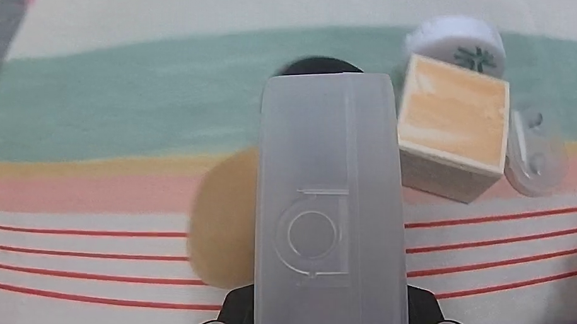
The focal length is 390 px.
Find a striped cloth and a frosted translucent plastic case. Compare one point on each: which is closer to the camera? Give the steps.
Striped cloth: at (140, 113), depth ≈ 21.0 cm
Frosted translucent plastic case: at (330, 176), depth ≈ 7.7 cm
Depths: 7.7 < 21.0
Closer to the camera: frosted translucent plastic case
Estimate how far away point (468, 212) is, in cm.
19.3
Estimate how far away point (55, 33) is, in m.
0.23
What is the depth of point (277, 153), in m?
0.08
